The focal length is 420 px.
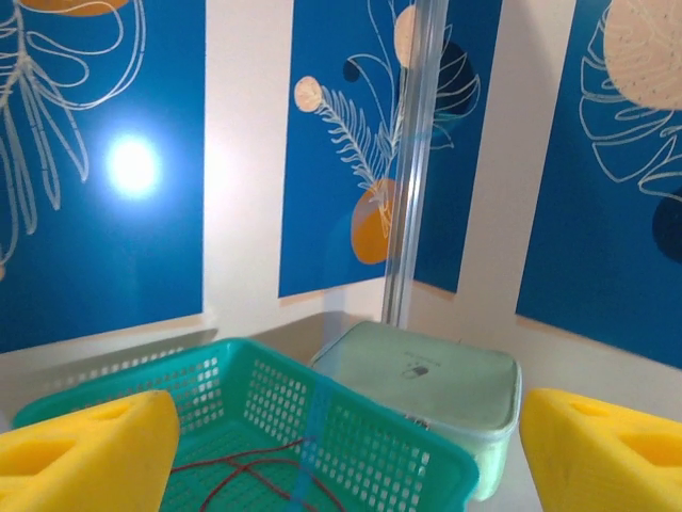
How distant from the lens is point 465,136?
2.350 feet

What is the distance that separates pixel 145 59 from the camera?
0.456 meters

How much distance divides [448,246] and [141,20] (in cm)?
56.8

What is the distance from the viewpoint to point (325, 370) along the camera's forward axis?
1.724 feet

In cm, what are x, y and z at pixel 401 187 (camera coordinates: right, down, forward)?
(11.1, -12.7, 78.4)

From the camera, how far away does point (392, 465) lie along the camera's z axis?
1.337 feet

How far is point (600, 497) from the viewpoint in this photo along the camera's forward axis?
6.7 centimetres

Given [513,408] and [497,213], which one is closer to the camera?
[513,408]

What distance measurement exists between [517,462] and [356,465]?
0.226 m

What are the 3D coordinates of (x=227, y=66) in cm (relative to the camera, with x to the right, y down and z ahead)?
(-14.2, -23.5, 51.9)

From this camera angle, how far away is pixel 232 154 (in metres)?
0.551

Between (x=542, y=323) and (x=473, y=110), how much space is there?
0.365 meters

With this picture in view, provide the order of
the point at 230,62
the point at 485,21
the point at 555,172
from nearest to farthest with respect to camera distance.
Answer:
1. the point at 230,62
2. the point at 555,172
3. the point at 485,21

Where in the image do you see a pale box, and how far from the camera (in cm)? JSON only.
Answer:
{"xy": [426, 372], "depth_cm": 55.2}

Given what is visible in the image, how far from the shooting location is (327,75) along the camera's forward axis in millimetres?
626

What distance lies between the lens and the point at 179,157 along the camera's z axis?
0.505 meters

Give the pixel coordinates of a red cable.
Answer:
(242, 466)

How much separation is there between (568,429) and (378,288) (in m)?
0.752

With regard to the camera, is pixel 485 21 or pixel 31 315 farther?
pixel 485 21
